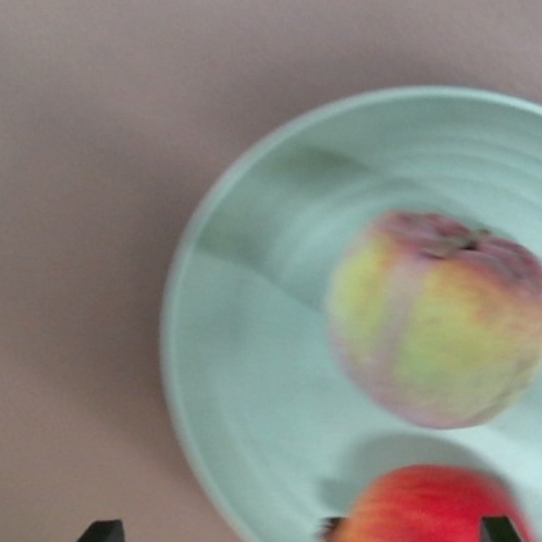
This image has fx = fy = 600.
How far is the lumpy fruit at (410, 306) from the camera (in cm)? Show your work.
True span ≈ 7.1 cm
Endpoints: (337, 269), (538, 370)
Apparent span = √((538 - 337)² + (370 - 269)²) = 225 px
Distance from the camera = focal length · true span / apparent span = 600 · 7.1 / 225 = 18.9 cm
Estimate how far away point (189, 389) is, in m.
0.273
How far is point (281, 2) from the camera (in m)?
0.236
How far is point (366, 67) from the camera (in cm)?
23.3
